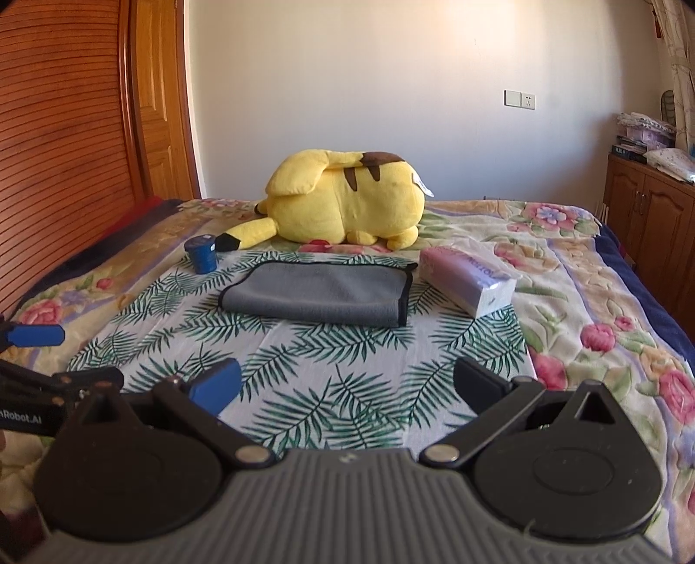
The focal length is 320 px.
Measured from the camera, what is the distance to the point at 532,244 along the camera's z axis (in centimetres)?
69.8

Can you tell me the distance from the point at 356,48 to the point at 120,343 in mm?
1615

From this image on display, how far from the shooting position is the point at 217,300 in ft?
1.677

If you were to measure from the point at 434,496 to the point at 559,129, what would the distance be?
181.0 cm

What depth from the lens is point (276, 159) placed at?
170.5 centimetres

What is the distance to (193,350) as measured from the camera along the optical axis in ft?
1.312

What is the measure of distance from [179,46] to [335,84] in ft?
3.418

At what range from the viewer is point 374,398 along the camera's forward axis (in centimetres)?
33.0

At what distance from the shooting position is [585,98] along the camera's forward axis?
43.82 inches

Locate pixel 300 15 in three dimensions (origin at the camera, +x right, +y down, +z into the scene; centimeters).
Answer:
(-25.8, -142.1, 124.0)

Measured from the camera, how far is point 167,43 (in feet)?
4.068

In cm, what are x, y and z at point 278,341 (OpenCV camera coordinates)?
(-9.4, 7.6, 41.8)

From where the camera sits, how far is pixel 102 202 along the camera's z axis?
72.3cm

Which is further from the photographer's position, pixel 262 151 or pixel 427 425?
pixel 262 151

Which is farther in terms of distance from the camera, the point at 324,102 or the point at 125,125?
the point at 324,102

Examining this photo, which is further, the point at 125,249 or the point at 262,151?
the point at 262,151

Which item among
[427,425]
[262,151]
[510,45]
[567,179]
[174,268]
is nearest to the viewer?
[427,425]

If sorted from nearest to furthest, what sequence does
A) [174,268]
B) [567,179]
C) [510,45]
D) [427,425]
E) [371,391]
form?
1. [427,425]
2. [371,391]
3. [174,268]
4. [510,45]
5. [567,179]

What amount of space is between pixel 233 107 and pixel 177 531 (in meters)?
1.988

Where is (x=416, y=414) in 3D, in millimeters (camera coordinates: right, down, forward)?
(69, 134, 308)

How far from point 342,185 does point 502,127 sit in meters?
1.159

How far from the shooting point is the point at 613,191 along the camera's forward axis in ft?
4.007

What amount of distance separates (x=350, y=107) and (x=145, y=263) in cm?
129.0
